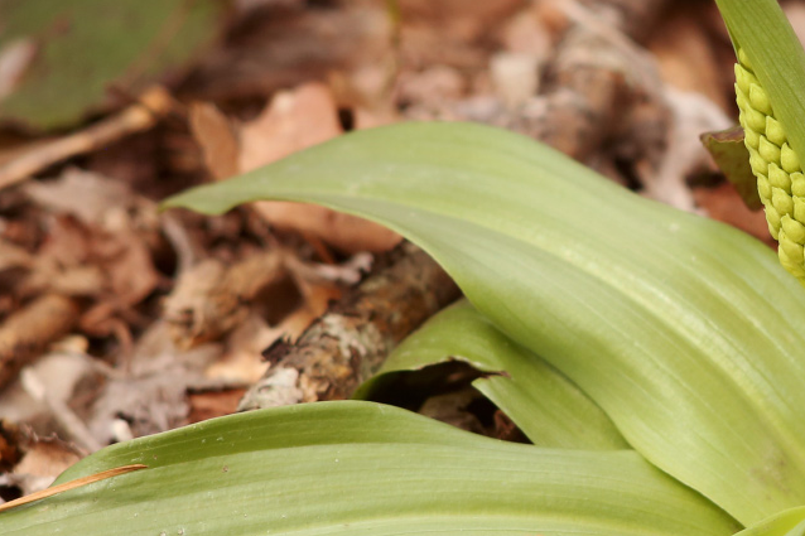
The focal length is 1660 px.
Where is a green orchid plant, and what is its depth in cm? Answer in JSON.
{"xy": [649, 380], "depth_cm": 18.4}
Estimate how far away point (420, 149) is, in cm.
20.8
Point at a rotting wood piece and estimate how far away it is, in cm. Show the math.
Location: (356, 332)
Edges: (239, 410), (439, 265)
Apparent size = √((439 − 239)² + (410 − 265)²) = 247 px
Real size ≈ 3.1 cm
Distance from the camera = focal length × real size / apparent size = 1660 × 3.1 / 247 = 20.8 cm
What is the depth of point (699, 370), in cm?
18.5
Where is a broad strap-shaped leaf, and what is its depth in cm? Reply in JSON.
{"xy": [283, 513], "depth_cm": 16.9}
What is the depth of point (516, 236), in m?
0.197
